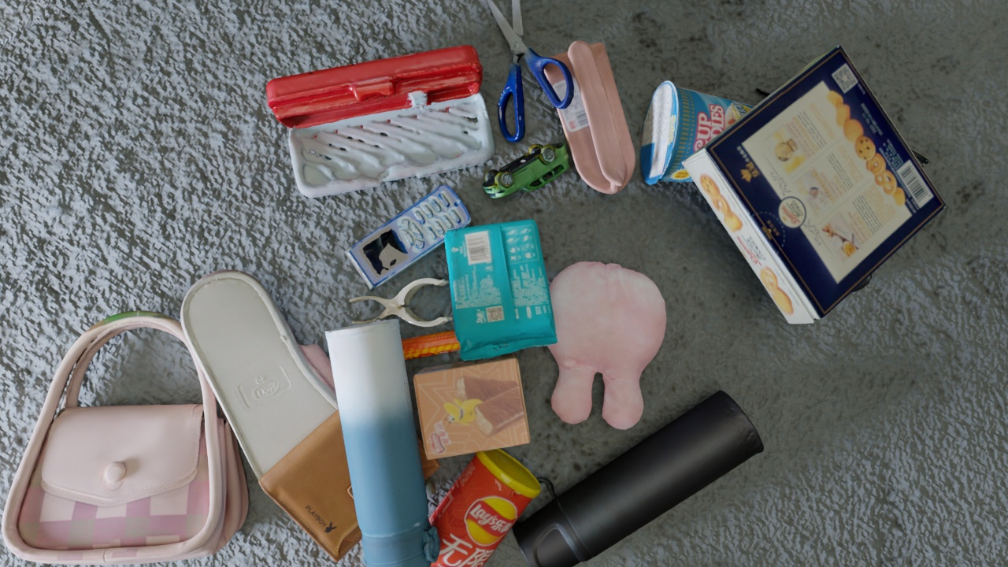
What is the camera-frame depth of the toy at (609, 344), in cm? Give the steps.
Edge pixels: (616, 263), (616, 428)
Real size parallel to the image plane ≈ 16.0 cm
Apparent size = 428 - 263 = 165 px
Focal length ≈ 720 px
Depth = focal length × real size / apparent size = 720 × 16.0 / 165 = 69.8 cm
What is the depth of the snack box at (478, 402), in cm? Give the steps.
Edge pixels: (418, 416), (524, 399)
Real size parallel to the image plane ≈ 10.1 cm
Apparent size = √((524 - 418)² + (416 - 399)²) = 107 px
Depth = focal length × real size / apparent size = 720 × 10.1 / 107 = 68.0 cm
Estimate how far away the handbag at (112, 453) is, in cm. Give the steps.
Edge pixels: (124, 313), (124, 564)
Real size parallel to the image plane ≈ 23.9 cm
Apparent size = 564 - 313 = 251 px
Depth = focal length × real size / apparent size = 720 × 23.9 / 251 = 68.6 cm
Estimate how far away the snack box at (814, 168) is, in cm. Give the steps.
Edge pixels: (756, 105), (872, 276)
Real size parallel to the image plane ≈ 18.5 cm
Apparent size = √((872 - 756)² + (276 - 105)²) = 207 px
Depth = focal length × real size / apparent size = 720 × 18.5 / 207 = 64.3 cm
